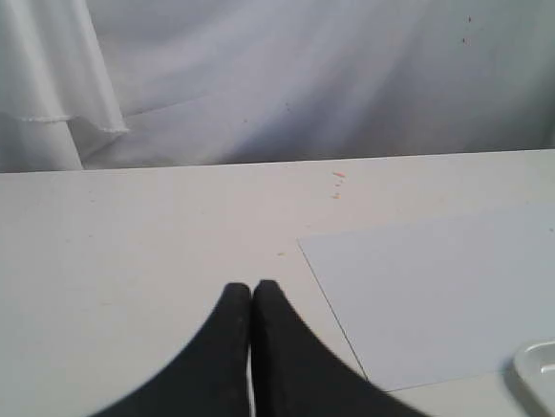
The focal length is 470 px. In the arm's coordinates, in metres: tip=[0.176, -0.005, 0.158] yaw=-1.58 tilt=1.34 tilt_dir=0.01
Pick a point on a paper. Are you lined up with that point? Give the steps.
Paper: at (439, 286)
Going straight down, the gripper lands: below the image
Gap right in the image ≈ 0.163 m
Gap up in the image ≈ 0.244 m
Image right, in the arm's axes = (cos(yaw), sin(yaw)) = (cos(-1.58), sin(-1.58)) = (-0.009, -1.000)
Image up, in the arm's axes = (-sin(yaw), cos(yaw)) = (1.000, -0.009)
Move = gap right × image right + gap up × image up = 0.163 × (-0.009, -1.000) + 0.244 × (1.000, -0.009) = (0.243, -0.165) m
New position = tip + move = (0.176, -0.005) + (0.243, -0.165) = (0.419, -0.170) m
Length of the move = √(0.243² + (-0.165)²) = 0.294 m
Lined up (within 0.02 m)? 0.294 ≥ 0.02, so no
